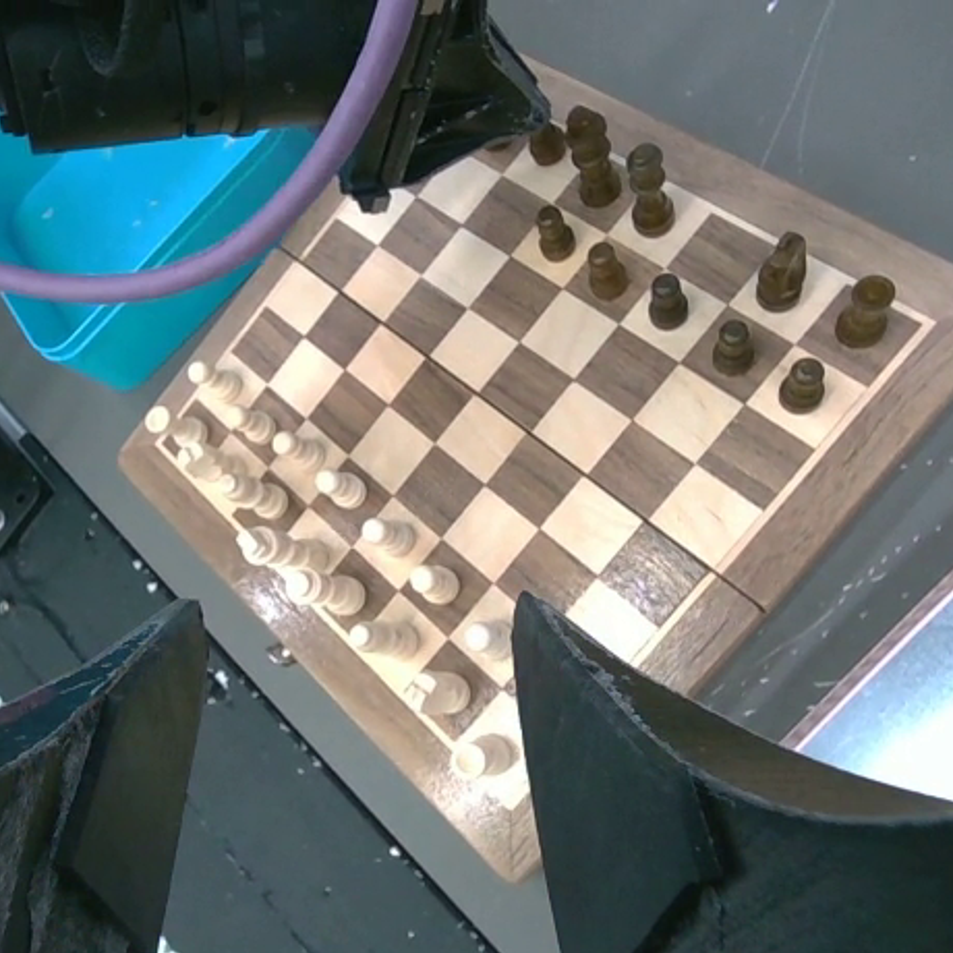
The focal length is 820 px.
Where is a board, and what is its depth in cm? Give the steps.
Pixel: (568, 454)
Edge pixels: (307, 665), (759, 172)
Span in the image = sqrt((759 - 307)^2 + (665 - 172)^2) = 669 px
True span: about 28.5 cm
Depth = focal length * true span / span in the image = 820 * 28.5 / 669 = 34.9 cm
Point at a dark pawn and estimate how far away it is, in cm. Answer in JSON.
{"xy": [862, 322], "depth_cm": 28.8}
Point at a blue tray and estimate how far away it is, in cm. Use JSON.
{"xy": [129, 208], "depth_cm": 50.1}
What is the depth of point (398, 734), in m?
0.34
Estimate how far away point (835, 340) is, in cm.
30.6
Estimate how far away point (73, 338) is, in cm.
41.9
